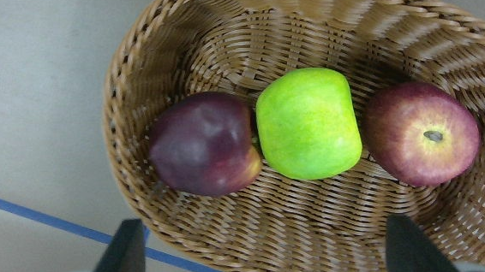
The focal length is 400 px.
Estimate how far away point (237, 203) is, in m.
0.341
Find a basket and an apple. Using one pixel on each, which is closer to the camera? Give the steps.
Basket: pixel (242, 20), depth ≈ 32.2 cm
Apple: pixel (421, 133), depth ≈ 27.2 cm
Comparison: 27.2 < 32.2
Closer: apple
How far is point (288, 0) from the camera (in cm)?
29.9
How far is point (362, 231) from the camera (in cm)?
34.4
